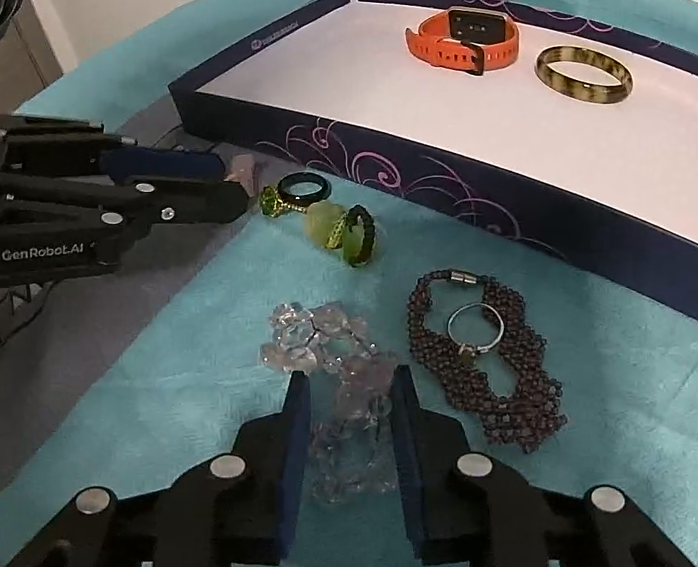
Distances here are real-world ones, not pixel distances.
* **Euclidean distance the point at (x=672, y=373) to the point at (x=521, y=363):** 2 inches
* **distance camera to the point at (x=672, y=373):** 4 inches
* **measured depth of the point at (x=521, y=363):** 5 inches
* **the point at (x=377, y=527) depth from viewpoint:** 4 inches
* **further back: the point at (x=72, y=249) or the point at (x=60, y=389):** the point at (x=60, y=389)
